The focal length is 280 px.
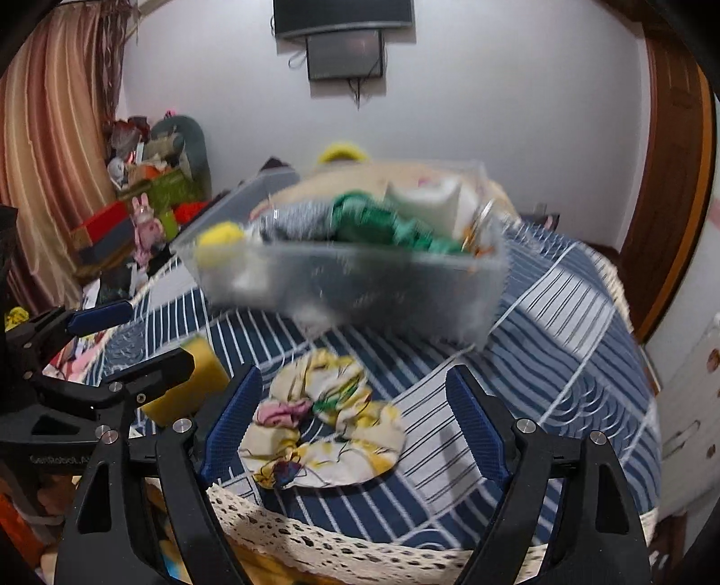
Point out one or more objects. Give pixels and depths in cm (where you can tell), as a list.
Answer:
- dark screen (344, 43)
- striped curtain (49, 149)
- floral scrunchie (324, 423): 14.7 cm

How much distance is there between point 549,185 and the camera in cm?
132.5

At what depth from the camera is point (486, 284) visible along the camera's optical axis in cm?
13.4

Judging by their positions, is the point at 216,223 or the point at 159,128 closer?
the point at 216,223

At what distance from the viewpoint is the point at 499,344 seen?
0.562 feet

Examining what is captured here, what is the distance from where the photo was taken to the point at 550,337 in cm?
16.4

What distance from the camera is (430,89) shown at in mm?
1132

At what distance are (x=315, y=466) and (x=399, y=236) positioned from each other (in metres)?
0.120

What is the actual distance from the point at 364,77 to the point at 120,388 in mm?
1561

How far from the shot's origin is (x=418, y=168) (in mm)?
251

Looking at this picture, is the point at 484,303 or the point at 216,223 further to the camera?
the point at 216,223

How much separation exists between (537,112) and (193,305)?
5.968 feet

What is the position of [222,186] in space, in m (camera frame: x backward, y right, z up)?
(-1.639, -0.878, 0.761)

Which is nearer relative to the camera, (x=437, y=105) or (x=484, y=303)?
(x=484, y=303)

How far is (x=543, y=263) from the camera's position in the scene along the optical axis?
0.217 meters

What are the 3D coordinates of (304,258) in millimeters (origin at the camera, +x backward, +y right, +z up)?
(-164, -28, 24)

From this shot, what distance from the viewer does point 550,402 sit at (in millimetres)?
131

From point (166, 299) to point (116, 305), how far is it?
0.119m
